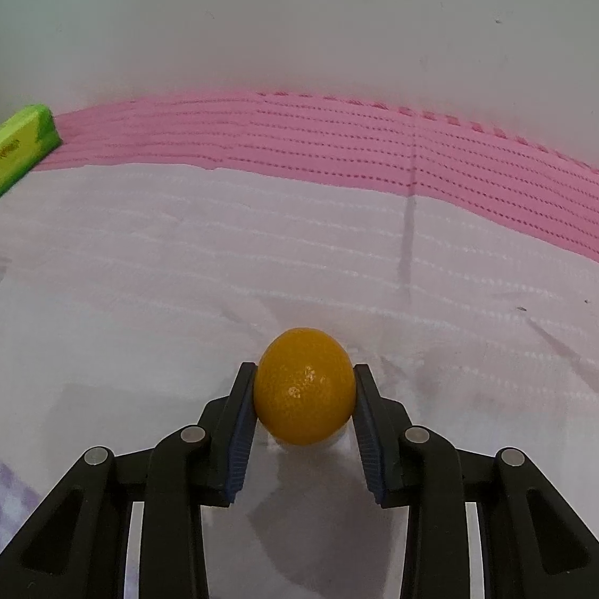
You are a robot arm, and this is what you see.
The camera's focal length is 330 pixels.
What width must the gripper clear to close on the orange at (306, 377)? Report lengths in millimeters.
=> Looks like 33 mm.
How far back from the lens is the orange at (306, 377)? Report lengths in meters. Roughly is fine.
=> Roughly 0.10 m from the viewpoint.
